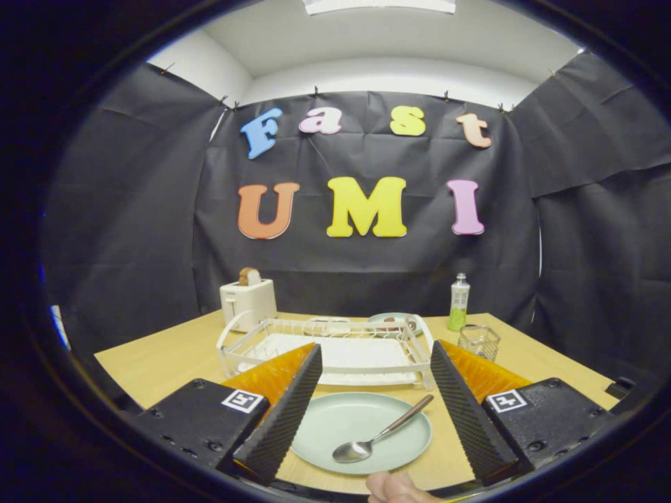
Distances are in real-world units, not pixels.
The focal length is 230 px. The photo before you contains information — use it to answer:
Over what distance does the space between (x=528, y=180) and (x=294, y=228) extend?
1237 millimetres

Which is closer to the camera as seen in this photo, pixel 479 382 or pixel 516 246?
pixel 479 382

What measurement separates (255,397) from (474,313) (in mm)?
1066

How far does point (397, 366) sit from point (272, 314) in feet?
1.895

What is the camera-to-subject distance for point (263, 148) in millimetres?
996

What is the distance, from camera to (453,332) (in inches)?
23.42

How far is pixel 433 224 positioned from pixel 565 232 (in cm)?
65.2

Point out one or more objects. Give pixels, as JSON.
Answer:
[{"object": "silver spoon", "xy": [379, 434]}]

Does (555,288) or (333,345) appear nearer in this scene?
(333,345)

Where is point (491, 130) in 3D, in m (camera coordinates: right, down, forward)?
(0.823, -0.816, 0.858)

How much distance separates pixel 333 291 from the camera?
3.124 feet

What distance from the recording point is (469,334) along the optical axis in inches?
15.14

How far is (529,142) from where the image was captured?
28.37 inches

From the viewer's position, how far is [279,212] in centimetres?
98.0

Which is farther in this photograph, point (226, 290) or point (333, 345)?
point (226, 290)

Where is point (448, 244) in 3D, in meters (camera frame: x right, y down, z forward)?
(0.489, -0.040, 0.896)

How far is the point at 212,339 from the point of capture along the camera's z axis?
54.5 centimetres

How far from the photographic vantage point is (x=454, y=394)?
0.074 metres
